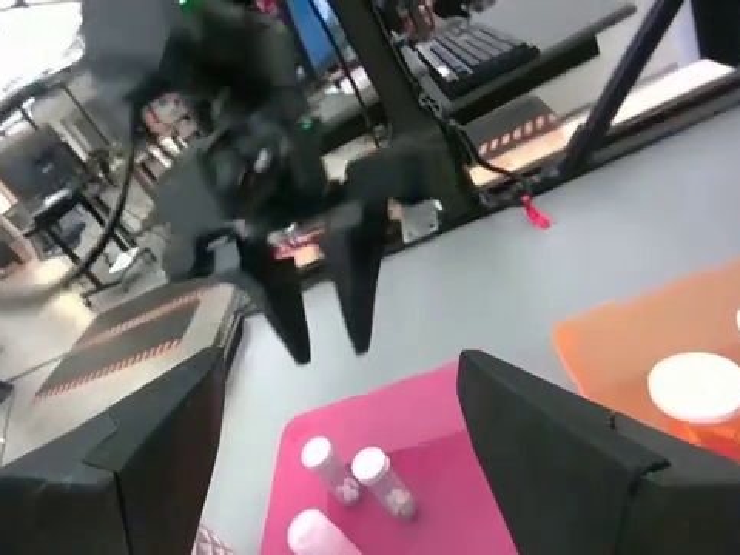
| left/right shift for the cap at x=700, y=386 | right: 8.4 inches |
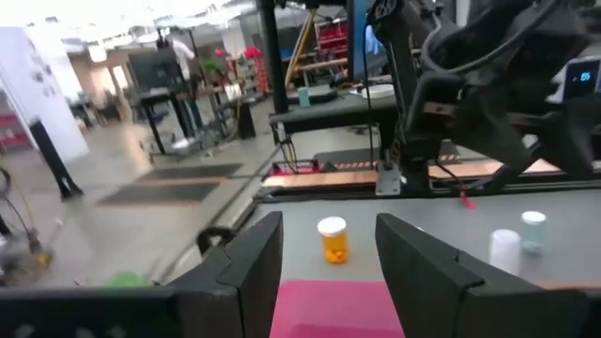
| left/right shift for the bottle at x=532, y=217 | right: 12.2 inches |
